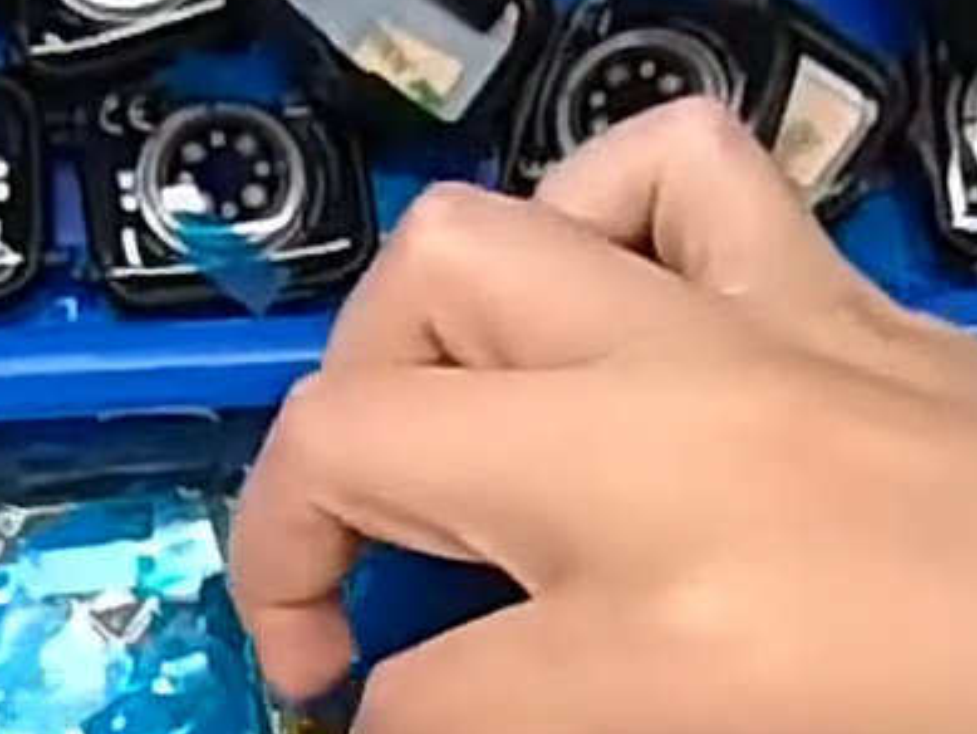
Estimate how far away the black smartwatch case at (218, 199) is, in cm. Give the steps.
Opposite edges: (81, 194), (370, 194)
Real size ≈ 4.2 cm
Size in pixels = 370 − 81 = 289 px
Focal length ≈ 1830 px
Depth = focal length × real size / size in pixels = 1830 × 4.2 / 289 = 26.6 cm
